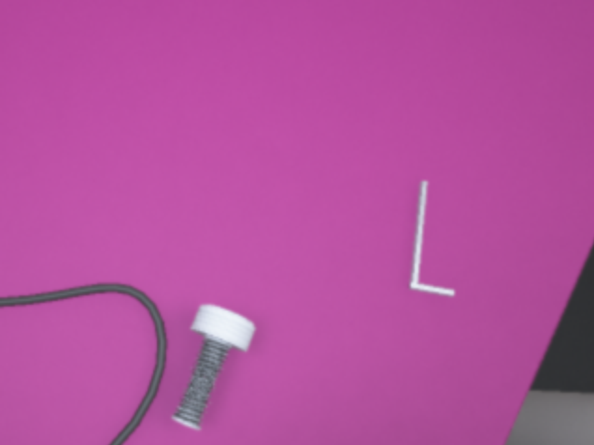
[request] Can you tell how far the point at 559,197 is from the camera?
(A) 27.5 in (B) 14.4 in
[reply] (B)
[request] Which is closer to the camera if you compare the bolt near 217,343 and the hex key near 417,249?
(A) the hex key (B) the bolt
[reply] (B)
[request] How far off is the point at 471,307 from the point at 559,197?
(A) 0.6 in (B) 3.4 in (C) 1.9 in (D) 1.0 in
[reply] (B)
